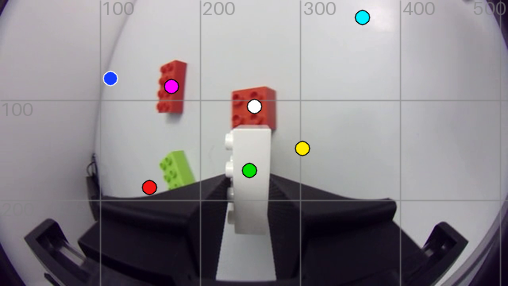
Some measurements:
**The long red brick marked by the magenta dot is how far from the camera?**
It's about 7.6 inches away.

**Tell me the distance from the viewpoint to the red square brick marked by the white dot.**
Estimated at 5.2 inches.

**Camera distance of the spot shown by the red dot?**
Somewhere near 10.5 inches.

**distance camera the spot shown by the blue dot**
Its depth is about 16.9 inches.

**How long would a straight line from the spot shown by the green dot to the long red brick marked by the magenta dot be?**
Around 5.8 inches, point to point.

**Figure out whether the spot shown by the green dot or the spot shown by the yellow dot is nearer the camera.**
The spot shown by the green dot is nearer.

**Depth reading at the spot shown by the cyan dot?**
Roughly 3.9 inches from the viewpoint.

